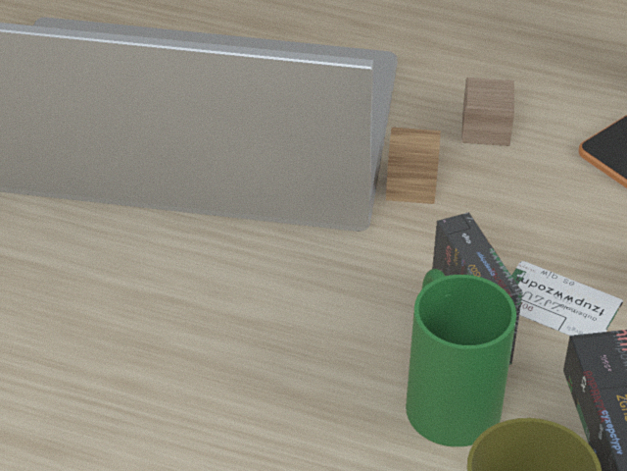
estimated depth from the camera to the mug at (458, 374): 1.07 m.
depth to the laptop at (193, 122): 1.18 m.
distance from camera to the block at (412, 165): 1.28 m.
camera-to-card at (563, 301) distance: 1.23 m.
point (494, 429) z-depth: 1.04 m.
